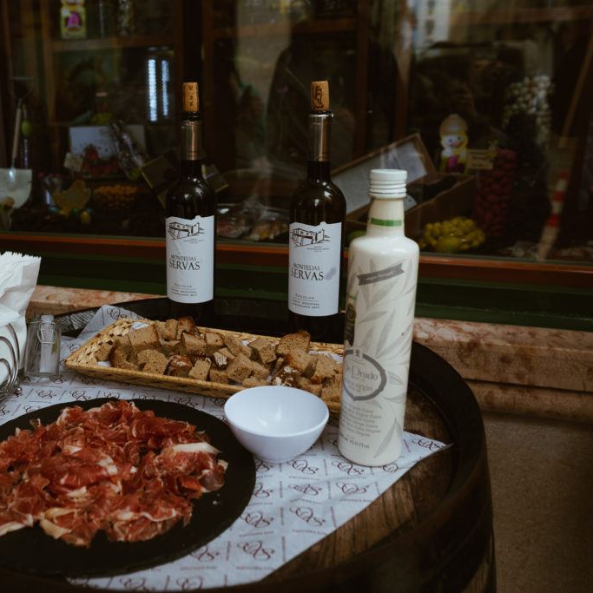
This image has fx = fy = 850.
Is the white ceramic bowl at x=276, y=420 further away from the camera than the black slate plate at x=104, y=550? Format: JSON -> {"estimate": true}
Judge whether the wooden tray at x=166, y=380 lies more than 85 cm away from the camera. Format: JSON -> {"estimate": true}
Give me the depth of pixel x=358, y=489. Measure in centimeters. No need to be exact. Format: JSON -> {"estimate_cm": 88}
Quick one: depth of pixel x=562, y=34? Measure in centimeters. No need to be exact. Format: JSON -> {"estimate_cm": 173}
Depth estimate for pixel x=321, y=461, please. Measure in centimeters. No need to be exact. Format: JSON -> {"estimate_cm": 94}
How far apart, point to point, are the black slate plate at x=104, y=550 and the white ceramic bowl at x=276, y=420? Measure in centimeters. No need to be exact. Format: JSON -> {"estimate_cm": 27}
